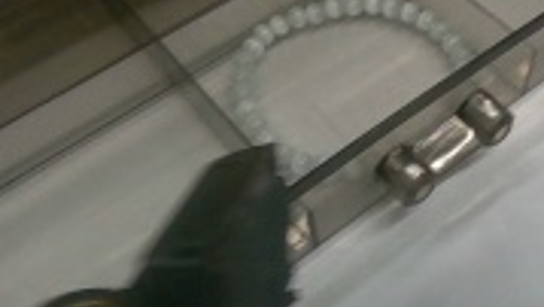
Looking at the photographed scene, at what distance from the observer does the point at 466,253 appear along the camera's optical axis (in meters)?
0.150

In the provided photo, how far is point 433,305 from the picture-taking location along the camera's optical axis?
0.145 metres

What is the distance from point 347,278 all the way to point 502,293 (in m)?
0.036

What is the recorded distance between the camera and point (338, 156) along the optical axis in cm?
14.0

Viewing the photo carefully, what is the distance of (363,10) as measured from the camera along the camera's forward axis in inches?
7.85

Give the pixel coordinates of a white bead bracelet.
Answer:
[341,41]

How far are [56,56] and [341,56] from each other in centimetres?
8.5

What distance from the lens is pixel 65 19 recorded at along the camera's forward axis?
216 millimetres

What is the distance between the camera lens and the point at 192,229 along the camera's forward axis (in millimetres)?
80

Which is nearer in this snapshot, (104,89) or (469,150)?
(469,150)

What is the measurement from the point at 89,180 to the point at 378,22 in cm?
9.3

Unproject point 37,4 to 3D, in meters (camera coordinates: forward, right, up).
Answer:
(0.222, -0.072, 0.047)

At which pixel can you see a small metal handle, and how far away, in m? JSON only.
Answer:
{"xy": [442, 141], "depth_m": 0.149}

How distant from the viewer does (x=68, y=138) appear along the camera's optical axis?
18.9 centimetres

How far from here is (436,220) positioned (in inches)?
6.16

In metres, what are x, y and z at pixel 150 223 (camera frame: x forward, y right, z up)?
(0.169, -0.029, -0.017)

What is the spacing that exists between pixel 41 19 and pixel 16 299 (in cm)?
9.3

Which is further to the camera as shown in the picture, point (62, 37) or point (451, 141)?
point (62, 37)

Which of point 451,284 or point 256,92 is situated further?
point 256,92
